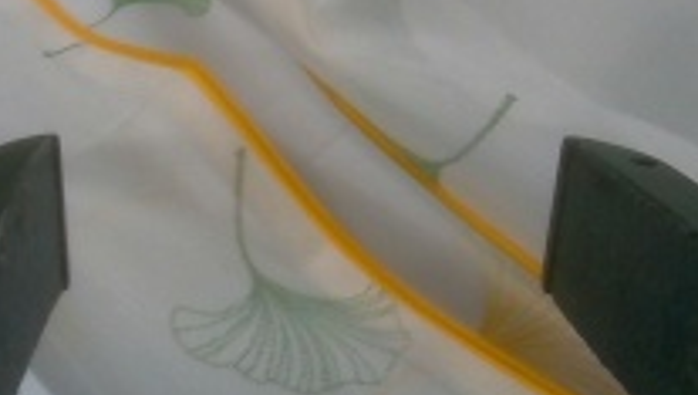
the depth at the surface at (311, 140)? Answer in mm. It's roughly 200 millimeters from the lens.
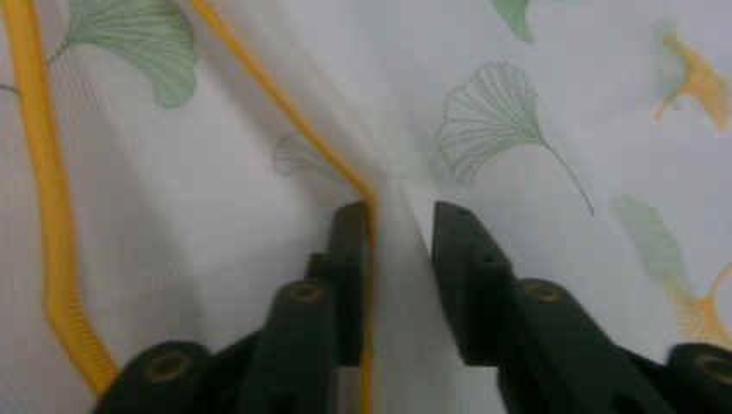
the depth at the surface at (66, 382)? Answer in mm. It's roughly 69 millimeters from the lens.
